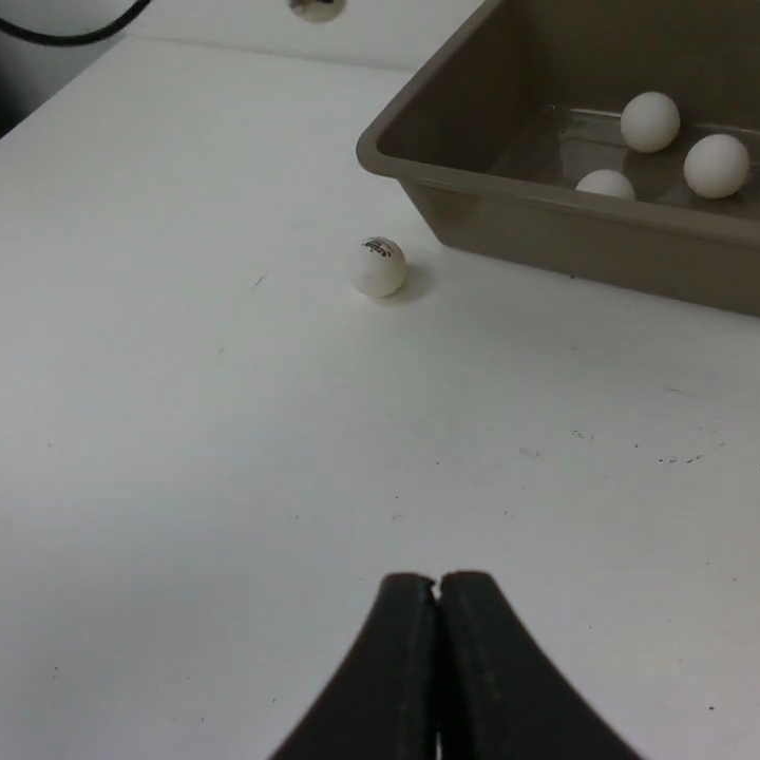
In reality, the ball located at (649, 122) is 40 mm wide.
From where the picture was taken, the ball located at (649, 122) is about 656 mm away.
